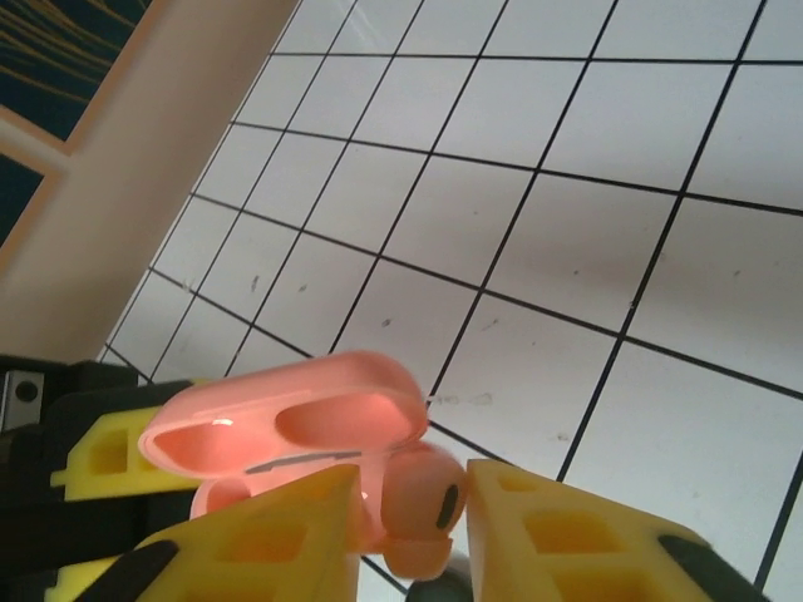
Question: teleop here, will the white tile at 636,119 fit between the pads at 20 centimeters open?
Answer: yep

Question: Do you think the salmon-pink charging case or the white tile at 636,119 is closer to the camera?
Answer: salmon-pink charging case

